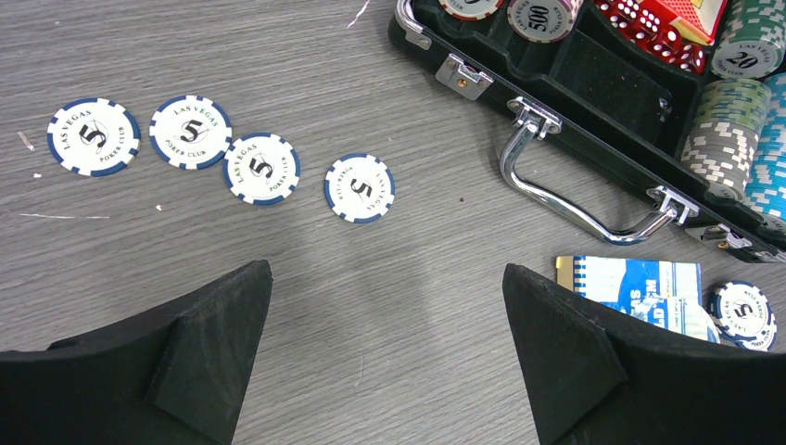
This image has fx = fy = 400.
The left/right displacement of the case handle at pixel [536, 122] relative to the tool tip is 85 mm right.
Aligning the TCP with the blue-and-white chip at pixel [94, 129] requires a shift to the left.
The along-axis distance from the fingertips to the blue-and-white chip at pixel [94, 129] works out to 81 mm.
The forward distance from the fingertips along the gripper's pointing direction to the case handle at pixel [536, 122] is 107 mm.
